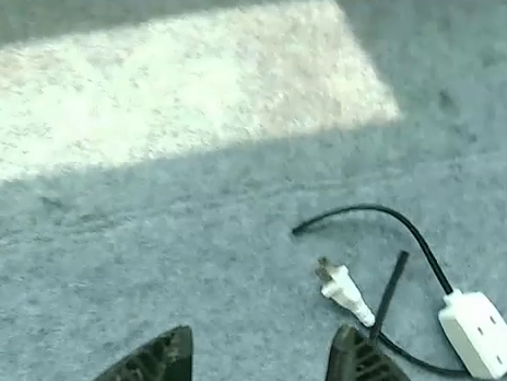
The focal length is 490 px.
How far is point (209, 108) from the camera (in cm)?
30.7
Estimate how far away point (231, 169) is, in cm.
30.7
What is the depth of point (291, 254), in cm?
30.9
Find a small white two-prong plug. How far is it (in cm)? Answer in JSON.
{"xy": [341, 288], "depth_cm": 29.3}
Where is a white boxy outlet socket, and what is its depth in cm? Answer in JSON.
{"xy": [480, 333], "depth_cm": 29.9}
